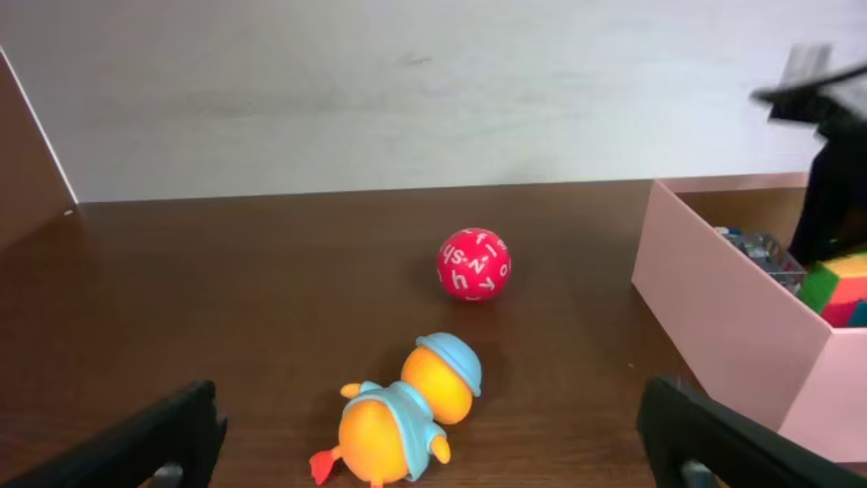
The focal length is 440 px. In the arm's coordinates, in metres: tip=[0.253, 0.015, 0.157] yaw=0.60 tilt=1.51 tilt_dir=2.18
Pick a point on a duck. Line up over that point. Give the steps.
Duck: pixel (389, 433)
Where the gripper would land: below the picture
Gap right in the picture ~ -0.031 m
Gap up in the picture ~ 0.090 m
Picture right, in the arm's axes = (cos(yaw), sin(yaw)) = (cos(0.60), sin(0.60)) = (0.825, 0.565)
Picture up, in the arm's axes = (-sin(yaw), cos(yaw)) = (-0.565, 0.825)
Move = gap right * picture right + gap up * picture up = -0.031 * (0.825, 0.565) + 0.090 * (-0.565, 0.825) = (-0.076, 0.057) m
Target = tip + move = (0.253, 0.015) + (-0.076, 0.057) = (0.177, 0.072) m
Length of the move = sqrt((-0.076)**2 + 0.057**2) = 0.095 m
Lined up to begin with (within 0.02 m)? 0.095 >= 0.02, so no
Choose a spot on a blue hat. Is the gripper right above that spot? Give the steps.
Blue hat: pixel (450, 347)
Where the gripper would land: below the picture
Gap right in the picture ~ 0.004 m
Gap up in the picture ~ 0.150 m
Picture right, in the arm's axes = (cos(yaw), sin(yaw)) = (cos(0.60), sin(0.60)) = (0.825, 0.565)
Picture up, in the arm's axes = (-sin(yaw), cos(yaw)) = (-0.565, 0.825)
Move = gap right * picture right + gap up * picture up = 0.004 * (0.825, 0.565) + 0.150 * (-0.565, 0.825) = (-0.081, 0.126) m
Target = tip + move = (0.253, 0.015) + (-0.081, 0.126) = (0.172, 0.141) m
Length of the move = sqrt((-0.081)**2 + 0.126**2) = 0.150 m
Lined up (within 0.02 m)? 0.150 >= 0.02, so no
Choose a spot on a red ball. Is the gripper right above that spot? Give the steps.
Red ball: pixel (474, 259)
Where the gripper would land: below the picture
Gap right in the picture ~ 0.027 m
Gap up in the picture ~ 0.249 m
Picture right, in the arm's axes = (cos(yaw), sin(yaw)) = (cos(0.60), sin(0.60)) = (0.825, 0.565)
Picture up, in the arm's axes = (-sin(yaw), cos(yaw)) = (-0.565, 0.825)
Move = gap right * picture right + gap up * picture up = 0.027 * (0.825, 0.565) + 0.249 * (-0.565, 0.825) = (-0.118, 0.221) m
Target = tip + move = (0.253, 0.015) + (-0.118, 0.221) = (0.135, 0.236) m
Length of the move = sqrt((-0.118)**2 + 0.221**2) = 0.251 m
Lined up (within 0.02 m)? 0.251 >= 0.02, so no
